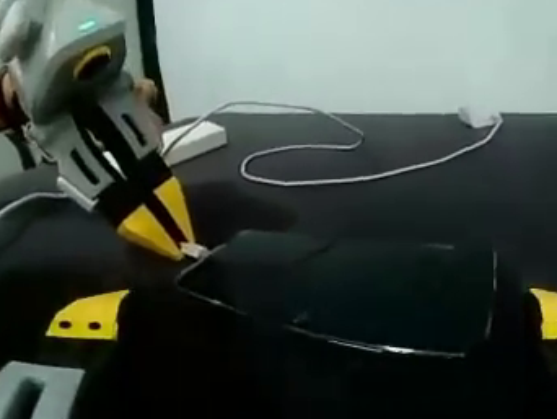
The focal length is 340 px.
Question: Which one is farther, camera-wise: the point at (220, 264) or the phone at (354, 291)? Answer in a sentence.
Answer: It's the point at (220, 264).

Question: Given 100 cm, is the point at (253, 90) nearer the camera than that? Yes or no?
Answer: yes

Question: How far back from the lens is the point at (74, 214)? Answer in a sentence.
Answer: It's 34.0 cm away.

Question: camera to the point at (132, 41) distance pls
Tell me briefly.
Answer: Approximately 97.3 cm.

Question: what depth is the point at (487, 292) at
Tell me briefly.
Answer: Somewhere near 9.9 cm.

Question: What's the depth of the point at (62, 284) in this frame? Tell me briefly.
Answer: Estimated at 20.8 cm.

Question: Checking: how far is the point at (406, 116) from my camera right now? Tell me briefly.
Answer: About 52.3 cm.

